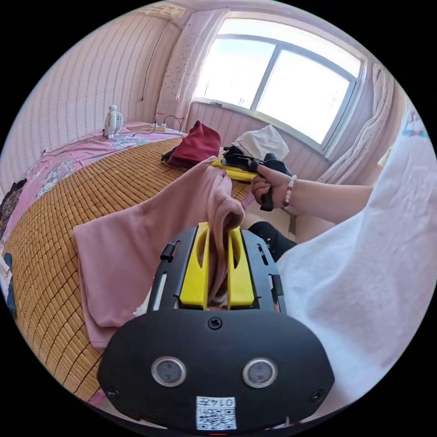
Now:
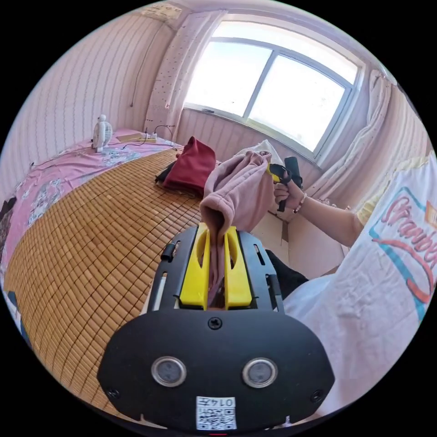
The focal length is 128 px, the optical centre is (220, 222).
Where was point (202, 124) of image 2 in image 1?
[211, 116]
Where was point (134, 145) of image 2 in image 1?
[144, 134]
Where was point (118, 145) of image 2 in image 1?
[128, 134]
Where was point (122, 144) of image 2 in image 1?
[132, 133]
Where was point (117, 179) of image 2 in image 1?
[125, 158]
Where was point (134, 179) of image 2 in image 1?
[141, 159]
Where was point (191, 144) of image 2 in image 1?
[196, 127]
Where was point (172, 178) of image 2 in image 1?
[176, 155]
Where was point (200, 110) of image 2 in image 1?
[208, 103]
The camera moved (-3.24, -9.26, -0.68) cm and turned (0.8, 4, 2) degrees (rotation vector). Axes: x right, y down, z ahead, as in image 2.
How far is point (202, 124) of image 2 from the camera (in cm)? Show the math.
In image 1: (211, 116)
Lens distortion: too large to triangulate
Depth ≈ 121.2 cm
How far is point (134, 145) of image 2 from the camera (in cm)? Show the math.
In image 1: (144, 134)
Lens distortion: too large to triangulate
Depth ≈ 76.3 cm
